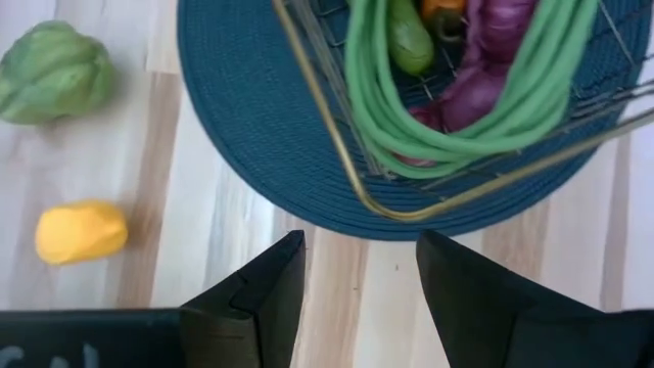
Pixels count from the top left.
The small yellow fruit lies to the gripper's left.
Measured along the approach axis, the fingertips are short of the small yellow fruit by 122 mm.
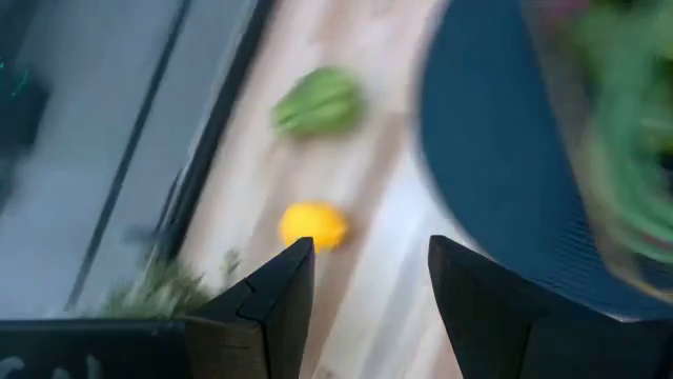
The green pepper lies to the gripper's left.
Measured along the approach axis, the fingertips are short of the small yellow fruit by 202 mm.
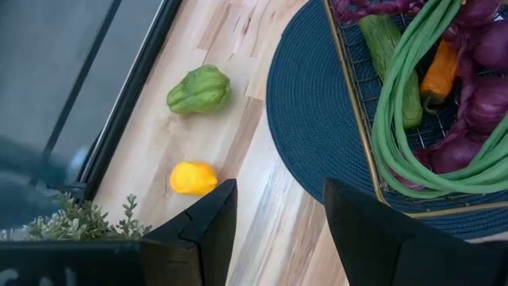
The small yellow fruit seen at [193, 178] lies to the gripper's left.
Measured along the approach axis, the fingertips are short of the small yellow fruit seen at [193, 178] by 209 mm.
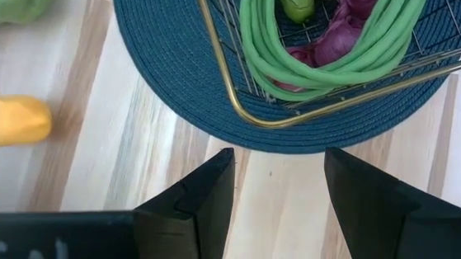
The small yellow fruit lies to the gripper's left.
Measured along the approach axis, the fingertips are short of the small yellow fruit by 122 mm.
